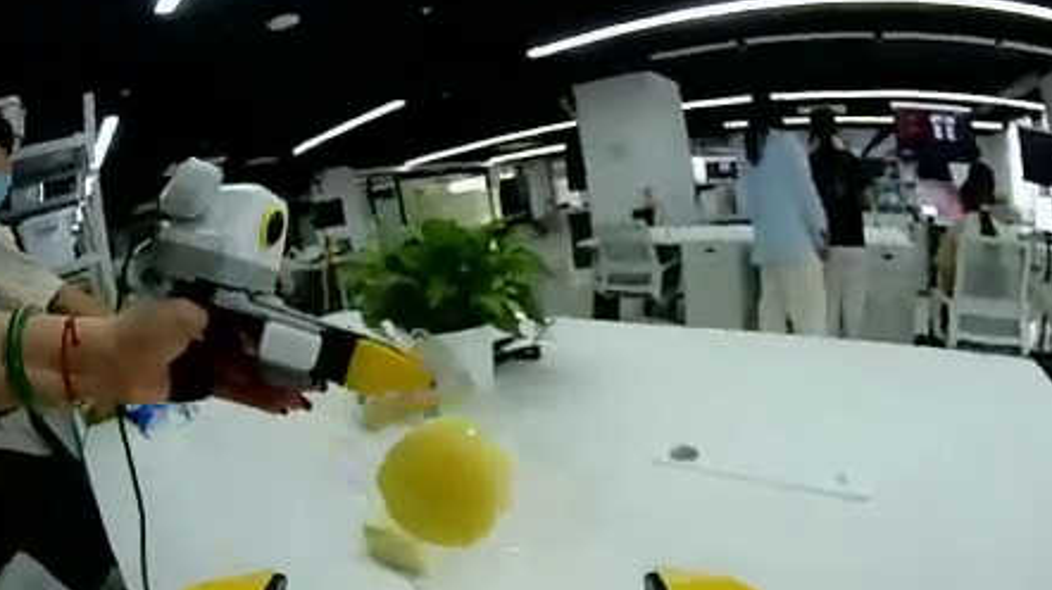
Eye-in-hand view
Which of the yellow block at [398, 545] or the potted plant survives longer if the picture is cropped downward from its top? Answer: The yellow block
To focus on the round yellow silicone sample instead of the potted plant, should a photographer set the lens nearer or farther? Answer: Nearer
